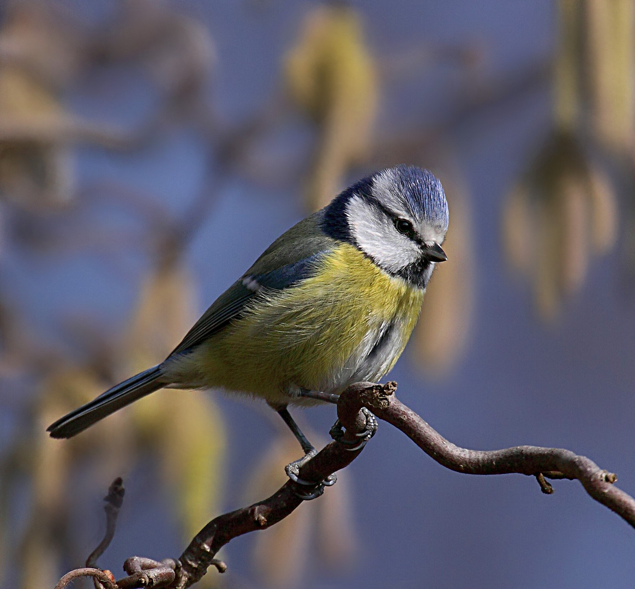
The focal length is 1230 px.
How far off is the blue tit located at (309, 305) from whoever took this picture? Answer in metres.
The blue tit located at (309, 305) sits about 0.284 metres away.
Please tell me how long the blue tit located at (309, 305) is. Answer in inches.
It comes to about 4.3 inches.
